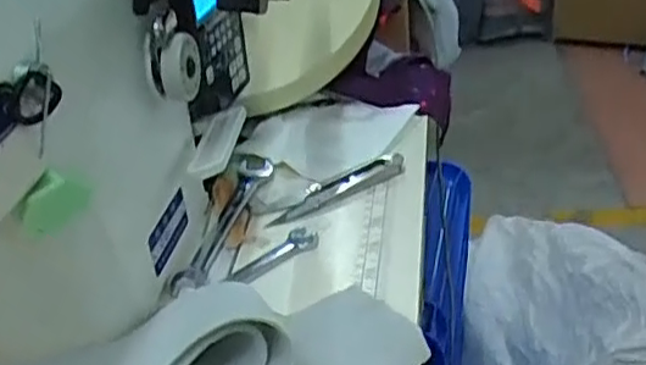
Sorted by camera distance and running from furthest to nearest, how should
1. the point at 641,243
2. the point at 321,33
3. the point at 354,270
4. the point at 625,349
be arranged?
the point at 641,243 → the point at 625,349 → the point at 321,33 → the point at 354,270

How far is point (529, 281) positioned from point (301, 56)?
57.7cm

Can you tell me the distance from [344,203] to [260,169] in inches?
3.01

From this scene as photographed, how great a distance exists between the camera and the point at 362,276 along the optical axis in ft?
1.470

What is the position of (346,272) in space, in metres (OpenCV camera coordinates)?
(0.015, 0.058, 0.462)

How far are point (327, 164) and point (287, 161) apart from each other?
30mm

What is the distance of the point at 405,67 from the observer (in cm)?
64.4

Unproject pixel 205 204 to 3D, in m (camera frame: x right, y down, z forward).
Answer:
(-0.083, 0.016, 0.515)

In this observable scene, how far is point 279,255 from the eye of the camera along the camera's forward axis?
467 mm

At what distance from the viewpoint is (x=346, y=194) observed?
0.514 m

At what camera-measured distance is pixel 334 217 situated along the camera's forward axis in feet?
1.634

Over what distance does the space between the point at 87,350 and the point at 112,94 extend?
0.482 feet

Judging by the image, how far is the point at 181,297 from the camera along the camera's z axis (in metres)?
0.446

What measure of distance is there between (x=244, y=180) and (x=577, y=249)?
599 millimetres

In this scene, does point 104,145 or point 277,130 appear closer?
point 104,145

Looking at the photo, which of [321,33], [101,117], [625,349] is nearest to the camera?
[101,117]

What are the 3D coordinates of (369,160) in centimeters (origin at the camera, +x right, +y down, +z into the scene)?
(3.5, -1.6, 54.5)

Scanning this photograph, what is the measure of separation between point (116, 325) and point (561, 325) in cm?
65.5

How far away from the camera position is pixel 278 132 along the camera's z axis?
568 millimetres

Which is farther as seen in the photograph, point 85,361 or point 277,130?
point 277,130

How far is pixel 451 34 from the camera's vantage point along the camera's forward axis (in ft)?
2.363

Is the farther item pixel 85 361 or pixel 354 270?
pixel 354 270

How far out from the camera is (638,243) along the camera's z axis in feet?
4.605
